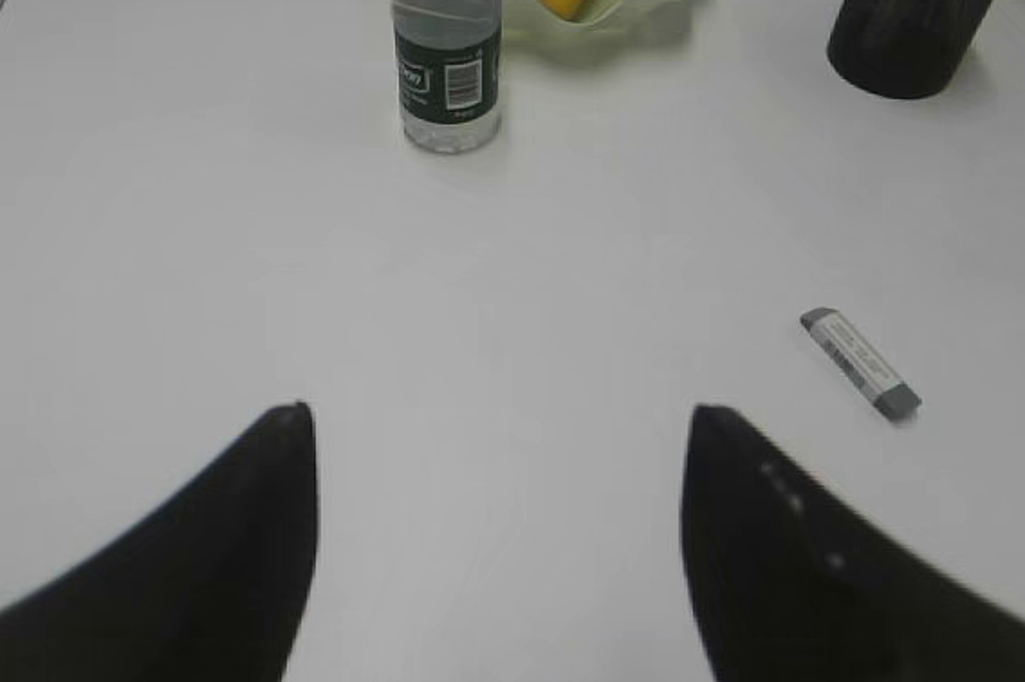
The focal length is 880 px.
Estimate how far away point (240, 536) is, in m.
0.089
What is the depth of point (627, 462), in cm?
39.2
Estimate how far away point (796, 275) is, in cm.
46.2
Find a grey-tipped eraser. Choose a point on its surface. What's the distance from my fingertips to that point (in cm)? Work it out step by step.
Where the fingertips would meet: pixel (498, 494), depth ≈ 12.0 cm
Grey-tipped eraser: pixel (861, 365), depth ≈ 41.6 cm
Forward = object depth - fingertip depth = 41.6 - 12.0 = 29.6 cm
Right of the fingertips ≈ 17.6 cm
Down from the fingertips ≈ 2.7 cm
Straight-line distance = √(forward² + right² + down²) = √(29.6² + 17.6² + 2.7²) = 34.5 cm
